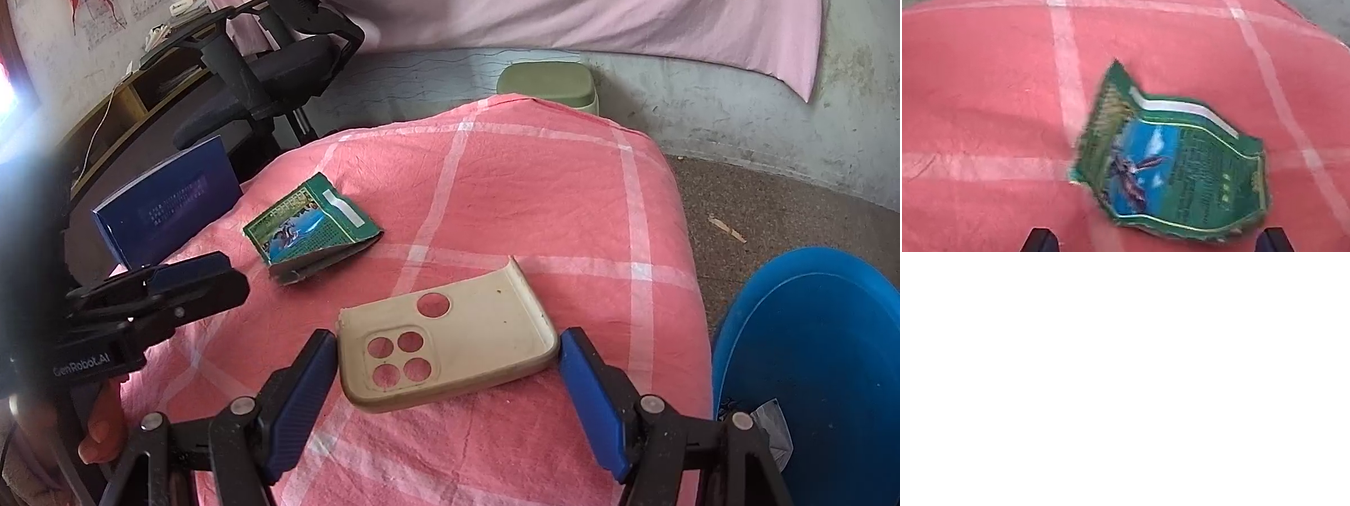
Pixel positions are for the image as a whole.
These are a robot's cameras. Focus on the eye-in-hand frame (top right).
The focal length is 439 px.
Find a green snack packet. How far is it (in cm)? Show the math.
Pixel: (1176, 176)
Edges: (1085, 127), (1265, 216)
Size in pixels = √((1265 − 1085)² + (216 − 127)²) = 201 px
Physical size ≈ 6.9 cm
Depth = focal length × physical size / size in pixels = 439 × 6.9 / 201 = 15.1 cm
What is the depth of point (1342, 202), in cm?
17.3
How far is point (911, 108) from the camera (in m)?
0.143
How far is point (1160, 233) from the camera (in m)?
0.135
